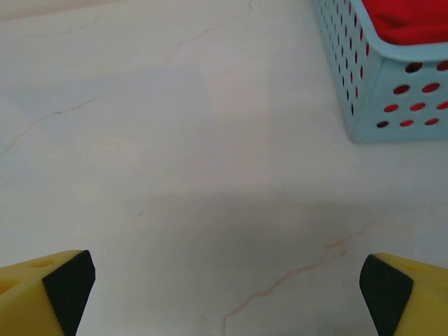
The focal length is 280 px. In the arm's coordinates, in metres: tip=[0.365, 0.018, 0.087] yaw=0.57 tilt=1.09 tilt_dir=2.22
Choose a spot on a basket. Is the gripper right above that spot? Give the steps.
Basket: at (364, 91)
Going straight down, the gripper lands at: (245, 303)
Gap right in the picture: about 0.080 m
Gap up in the picture: about 0.106 m
Picture right, in the arm's axes = (cos(yaw), sin(yaw)) = (cos(0.57), sin(0.57)) = (0.842, 0.540)
Picture up, in the arm's axes = (-sin(yaw), cos(yaw)) = (-0.540, 0.842)
Move = gap right * picture right + gap up * picture up = 0.080 * (0.842, 0.540) + 0.106 * (-0.540, 0.842) = (0.010, 0.132) m
New position = tip + move = (0.365, 0.018) + (0.010, 0.132) = (0.375, 0.150) m
Length of the move = sqrt(0.010^2 + 0.132^2) = 0.132 m
Lined up (within 0.02 m)? 0.132 >= 0.02, so no
